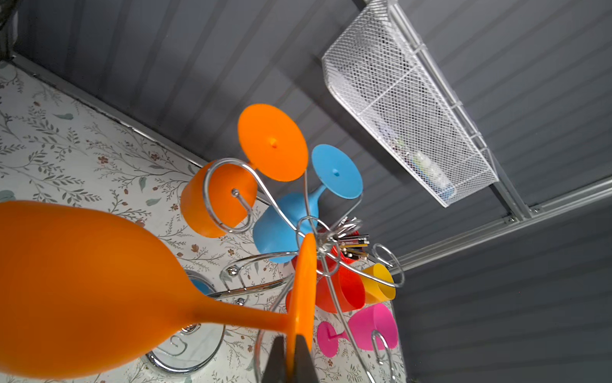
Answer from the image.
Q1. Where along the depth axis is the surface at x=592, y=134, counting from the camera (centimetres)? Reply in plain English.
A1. Around 61.9cm.

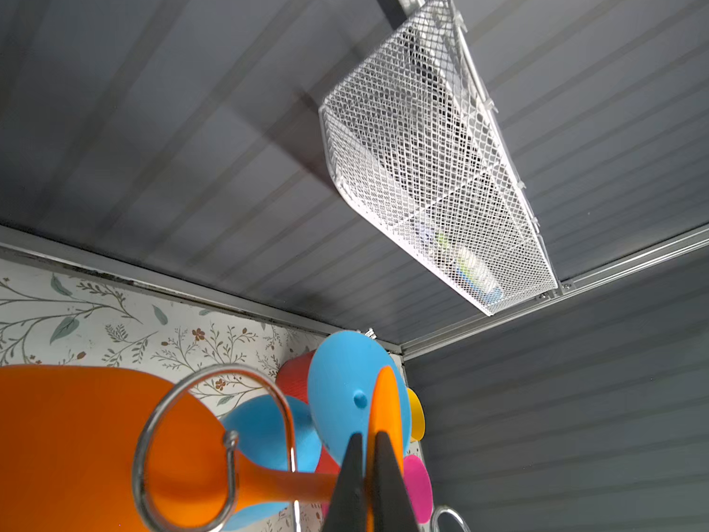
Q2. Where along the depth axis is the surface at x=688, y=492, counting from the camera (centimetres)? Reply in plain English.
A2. Around 56.8cm.

